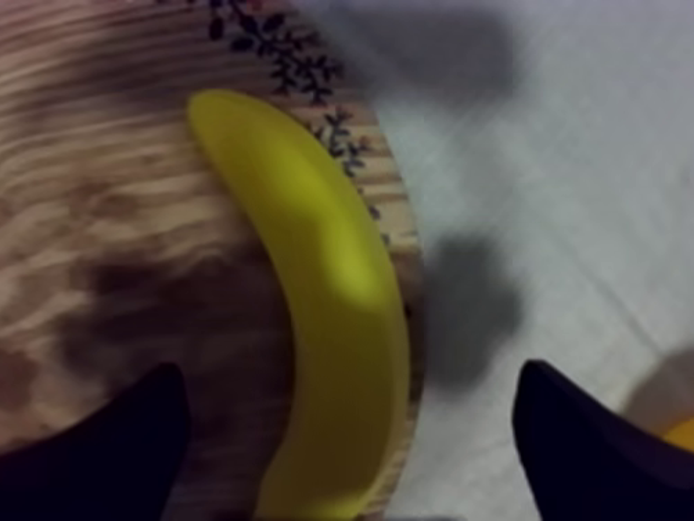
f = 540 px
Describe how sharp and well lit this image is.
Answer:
Blurry and rather dim, with shadows.
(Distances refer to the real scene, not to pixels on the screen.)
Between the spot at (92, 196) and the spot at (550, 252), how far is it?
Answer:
That's roughly 6.4 inches.
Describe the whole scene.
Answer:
A yellow banana, probably a toy, lies on a round wood-patterned surface decorated with dark leafy sprigs. The surface rests on a pale, greyish background, and part of an orange-yellow object shows at the right edge. Two dark gripper fingers reach in from the bottom corners.
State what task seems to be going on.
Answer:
A gripper seems to be about to pick up the banana or to have just put it down.
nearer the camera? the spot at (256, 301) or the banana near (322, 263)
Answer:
The banana near (322, 263), by the look of it.
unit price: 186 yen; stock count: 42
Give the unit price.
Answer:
186 yen
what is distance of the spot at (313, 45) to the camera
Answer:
About 6.4 inches from the camera.
